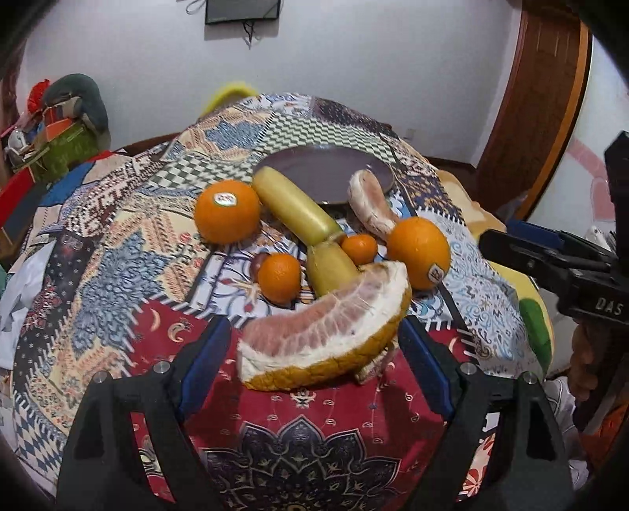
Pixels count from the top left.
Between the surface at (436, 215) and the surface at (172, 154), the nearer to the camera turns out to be the surface at (436, 215).
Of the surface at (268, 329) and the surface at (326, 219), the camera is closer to the surface at (268, 329).
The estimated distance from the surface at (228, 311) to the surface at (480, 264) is 27.2 cm.
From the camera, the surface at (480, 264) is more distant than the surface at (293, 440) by 13.6 cm.
